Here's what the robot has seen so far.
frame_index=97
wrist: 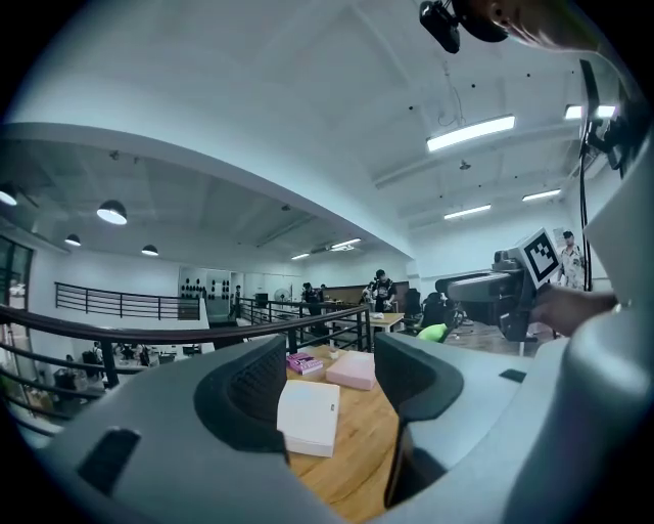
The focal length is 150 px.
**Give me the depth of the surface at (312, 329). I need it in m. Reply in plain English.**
That's 3.10 m.

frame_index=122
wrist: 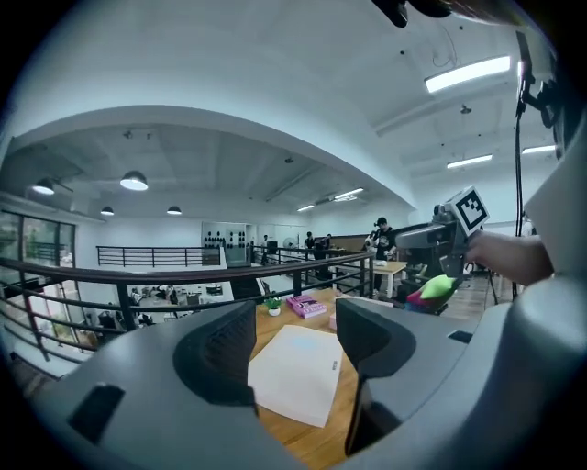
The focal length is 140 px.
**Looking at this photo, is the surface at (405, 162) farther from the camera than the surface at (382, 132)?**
Yep

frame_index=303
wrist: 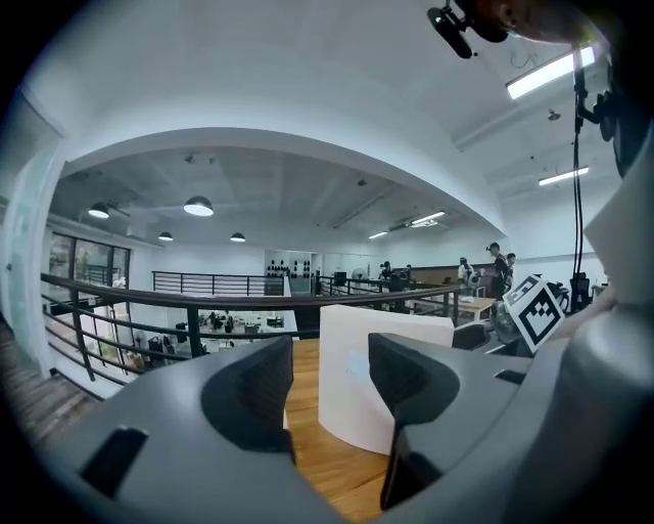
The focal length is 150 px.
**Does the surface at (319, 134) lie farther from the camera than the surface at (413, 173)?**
Nope

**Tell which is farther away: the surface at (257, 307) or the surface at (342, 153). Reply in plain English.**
The surface at (342, 153).

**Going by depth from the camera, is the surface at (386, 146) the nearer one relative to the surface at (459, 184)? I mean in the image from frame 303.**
Yep

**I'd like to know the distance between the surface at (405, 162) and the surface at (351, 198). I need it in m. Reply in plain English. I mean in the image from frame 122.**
About 2.25 m apart.

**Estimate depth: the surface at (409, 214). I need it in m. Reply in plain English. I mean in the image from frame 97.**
Somewhere near 4.08 m.

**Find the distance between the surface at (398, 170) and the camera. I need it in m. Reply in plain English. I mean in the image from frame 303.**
Estimated at 1.31 m.

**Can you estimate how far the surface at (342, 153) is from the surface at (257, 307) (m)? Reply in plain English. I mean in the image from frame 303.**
Looks like 1.34 m.

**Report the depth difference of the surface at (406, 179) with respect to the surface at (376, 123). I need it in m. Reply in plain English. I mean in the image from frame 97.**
It's 1.16 m farther away.

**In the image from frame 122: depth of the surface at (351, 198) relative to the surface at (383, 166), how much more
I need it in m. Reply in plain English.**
Around 2.66 m, I think.

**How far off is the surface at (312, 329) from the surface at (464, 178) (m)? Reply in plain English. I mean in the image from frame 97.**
The distance is about 4.89 m.

